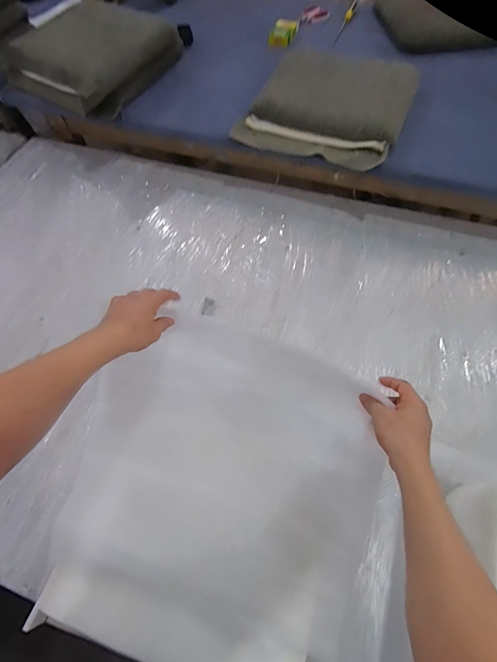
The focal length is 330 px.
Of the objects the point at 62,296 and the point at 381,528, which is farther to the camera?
the point at 62,296

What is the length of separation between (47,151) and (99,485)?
117.2 cm

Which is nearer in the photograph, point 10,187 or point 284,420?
point 284,420

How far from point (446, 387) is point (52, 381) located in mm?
775

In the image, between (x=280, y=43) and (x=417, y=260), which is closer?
(x=417, y=260)

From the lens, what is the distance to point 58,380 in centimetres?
38.3

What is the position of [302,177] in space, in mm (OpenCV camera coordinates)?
(172, -493, 1070)

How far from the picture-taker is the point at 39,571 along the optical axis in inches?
25.11

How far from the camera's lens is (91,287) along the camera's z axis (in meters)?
0.94

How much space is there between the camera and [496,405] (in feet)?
2.42

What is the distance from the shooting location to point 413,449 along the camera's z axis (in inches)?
17.01

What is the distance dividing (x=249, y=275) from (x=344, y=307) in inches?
10.63

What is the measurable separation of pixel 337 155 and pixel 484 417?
76.3cm

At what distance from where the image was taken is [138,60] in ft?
3.30

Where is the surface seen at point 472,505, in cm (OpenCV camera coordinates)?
(38.1, 29.7, 56.7)

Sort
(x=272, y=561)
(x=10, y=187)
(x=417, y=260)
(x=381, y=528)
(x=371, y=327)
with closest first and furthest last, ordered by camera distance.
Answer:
(x=272, y=561) → (x=381, y=528) → (x=371, y=327) → (x=417, y=260) → (x=10, y=187)

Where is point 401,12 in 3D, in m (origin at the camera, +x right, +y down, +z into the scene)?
(0.528, -1.101, 1.151)

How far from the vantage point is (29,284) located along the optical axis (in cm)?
93.8

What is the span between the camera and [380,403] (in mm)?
508

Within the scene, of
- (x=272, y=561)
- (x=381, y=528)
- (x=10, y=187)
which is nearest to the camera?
(x=272, y=561)

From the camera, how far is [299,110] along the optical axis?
956 millimetres

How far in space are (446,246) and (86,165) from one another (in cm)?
118.0

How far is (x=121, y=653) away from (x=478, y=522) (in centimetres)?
60.2
